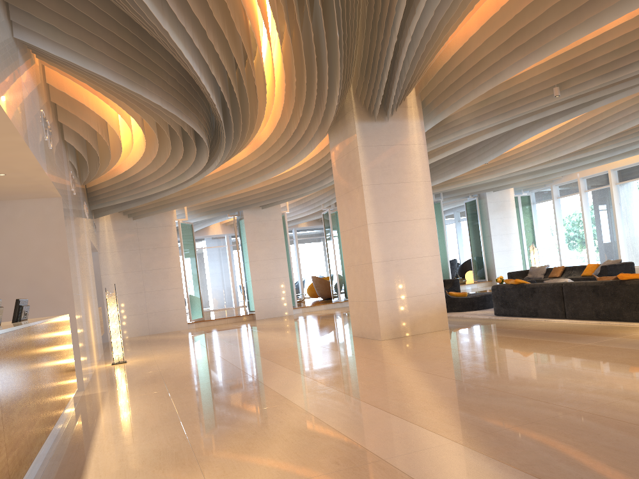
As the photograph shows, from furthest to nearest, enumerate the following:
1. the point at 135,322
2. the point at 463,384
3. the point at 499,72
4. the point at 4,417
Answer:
the point at 135,322 → the point at 499,72 → the point at 463,384 → the point at 4,417

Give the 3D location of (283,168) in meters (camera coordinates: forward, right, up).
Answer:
(12.54, -0.79, 1.55)

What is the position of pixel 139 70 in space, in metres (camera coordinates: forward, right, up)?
(6.63, -2.04, 1.92)

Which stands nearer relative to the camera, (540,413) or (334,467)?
(334,467)

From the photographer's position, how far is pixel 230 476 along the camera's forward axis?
3.36 metres

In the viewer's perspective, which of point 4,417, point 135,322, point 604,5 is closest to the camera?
point 4,417

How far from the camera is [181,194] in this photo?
15408mm

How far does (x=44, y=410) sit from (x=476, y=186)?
18.0 m

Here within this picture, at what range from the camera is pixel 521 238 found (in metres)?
22.1

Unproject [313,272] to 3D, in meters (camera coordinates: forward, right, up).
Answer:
(26.81, -0.30, -1.55)

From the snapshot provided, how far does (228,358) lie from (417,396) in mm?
4880

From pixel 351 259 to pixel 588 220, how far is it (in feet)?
44.4

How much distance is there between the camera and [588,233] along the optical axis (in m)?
19.9

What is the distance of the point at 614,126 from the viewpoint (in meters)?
12.3

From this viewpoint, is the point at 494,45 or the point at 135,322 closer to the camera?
the point at 494,45

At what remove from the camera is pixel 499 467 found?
9.68 feet

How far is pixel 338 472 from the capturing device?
3.20 meters

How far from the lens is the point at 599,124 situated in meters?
12.5

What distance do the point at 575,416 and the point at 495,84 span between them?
5.56 meters

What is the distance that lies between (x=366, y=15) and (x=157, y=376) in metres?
5.52

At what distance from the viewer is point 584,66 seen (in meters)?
8.44

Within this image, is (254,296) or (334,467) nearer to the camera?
(334,467)

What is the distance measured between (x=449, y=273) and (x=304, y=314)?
6.05 m
